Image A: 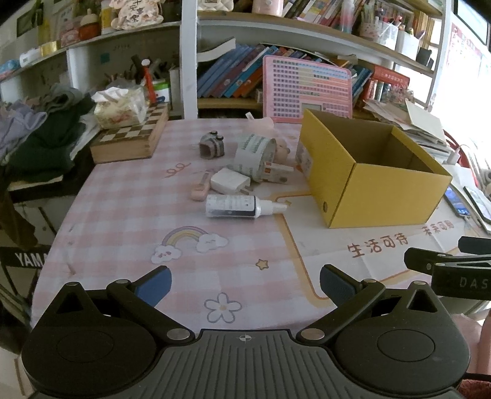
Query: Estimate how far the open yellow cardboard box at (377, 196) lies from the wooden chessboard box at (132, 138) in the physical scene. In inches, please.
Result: about 18.3 in
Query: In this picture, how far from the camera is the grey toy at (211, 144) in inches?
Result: about 17.1 in
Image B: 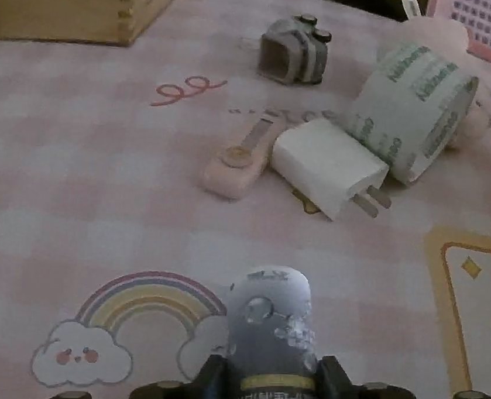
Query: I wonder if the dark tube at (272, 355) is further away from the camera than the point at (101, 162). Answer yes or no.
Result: no
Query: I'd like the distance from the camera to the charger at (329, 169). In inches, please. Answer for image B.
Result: about 8.7 in
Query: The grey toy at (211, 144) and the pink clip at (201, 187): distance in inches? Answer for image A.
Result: about 4.9 in
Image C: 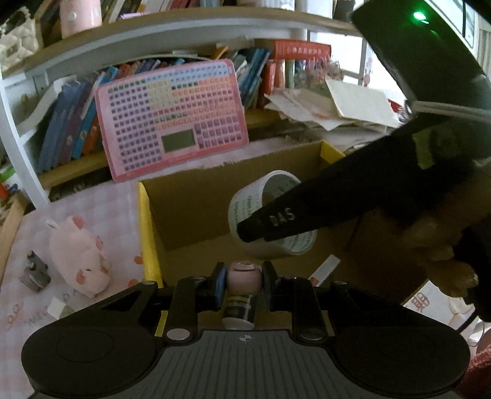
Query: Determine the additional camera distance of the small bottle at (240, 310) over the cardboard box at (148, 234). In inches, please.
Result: about 1.3 in
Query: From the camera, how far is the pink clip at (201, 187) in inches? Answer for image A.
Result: about 13.9 in
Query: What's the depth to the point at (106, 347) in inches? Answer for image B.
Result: about 6.3 in
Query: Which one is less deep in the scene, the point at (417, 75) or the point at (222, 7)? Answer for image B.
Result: the point at (417, 75)
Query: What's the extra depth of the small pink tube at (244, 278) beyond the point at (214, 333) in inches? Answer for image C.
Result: about 2.3 in
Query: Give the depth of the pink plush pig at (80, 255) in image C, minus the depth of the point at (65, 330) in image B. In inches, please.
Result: 2.3 in
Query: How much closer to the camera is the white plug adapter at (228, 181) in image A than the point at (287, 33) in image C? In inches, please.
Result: 10.2 in
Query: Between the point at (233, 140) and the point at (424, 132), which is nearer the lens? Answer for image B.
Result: the point at (424, 132)
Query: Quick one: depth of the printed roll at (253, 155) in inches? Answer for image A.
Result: about 13.8 in
